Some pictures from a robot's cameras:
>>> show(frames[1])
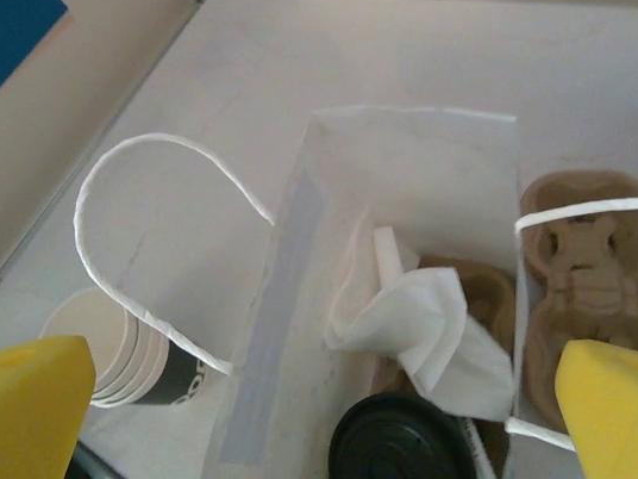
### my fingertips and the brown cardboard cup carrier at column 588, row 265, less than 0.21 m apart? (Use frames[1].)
No.

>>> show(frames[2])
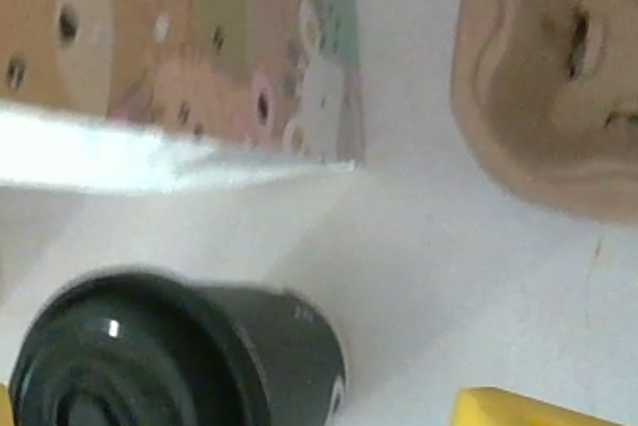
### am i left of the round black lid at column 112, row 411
No.

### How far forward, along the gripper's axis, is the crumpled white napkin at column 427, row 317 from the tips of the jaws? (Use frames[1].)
About 0.152 m.

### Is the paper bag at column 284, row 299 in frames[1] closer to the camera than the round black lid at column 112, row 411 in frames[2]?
No.

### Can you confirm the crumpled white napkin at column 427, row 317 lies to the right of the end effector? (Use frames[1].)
Yes.

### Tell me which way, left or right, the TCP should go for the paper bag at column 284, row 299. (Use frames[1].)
Left.

